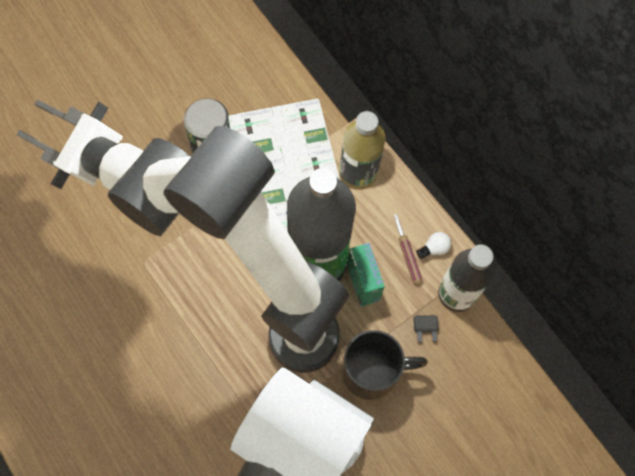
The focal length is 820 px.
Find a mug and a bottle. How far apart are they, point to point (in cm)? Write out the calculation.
Mug: pixel (375, 364), depth ≈ 119.6 cm
Bottle: pixel (466, 279), depth ≈ 110.8 cm
Gap across the image ≈ 17.3 cm
Depth gap = 119.6 - 110.8 = 8.8 cm
Total distance = sqrt(gap across the image^2 + depth gap^2) = sqrt(17.3^2 + 8.8^2) = 19.4 cm
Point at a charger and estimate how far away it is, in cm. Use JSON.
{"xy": [426, 325], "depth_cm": 121.0}
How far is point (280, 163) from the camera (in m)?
1.293
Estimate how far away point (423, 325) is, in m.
1.210
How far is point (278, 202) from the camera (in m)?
1.270
